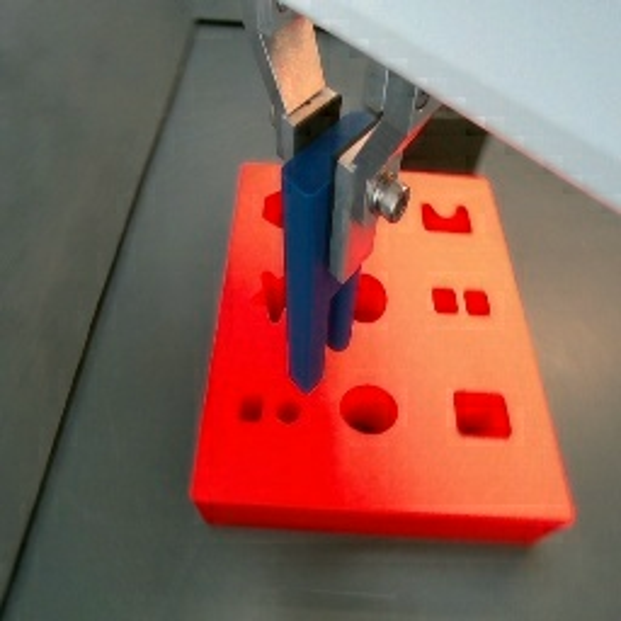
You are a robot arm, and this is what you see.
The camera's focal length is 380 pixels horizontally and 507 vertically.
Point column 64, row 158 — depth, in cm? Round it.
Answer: I'd estimate 34 cm.
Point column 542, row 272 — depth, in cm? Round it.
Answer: I'd estimate 37 cm.
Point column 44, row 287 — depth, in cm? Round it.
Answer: I'd estimate 30 cm.
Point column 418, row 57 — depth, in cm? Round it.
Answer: I'd estimate 7 cm.
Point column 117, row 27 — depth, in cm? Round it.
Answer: I'd estimate 42 cm.
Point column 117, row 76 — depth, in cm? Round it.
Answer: I'd estimate 41 cm.
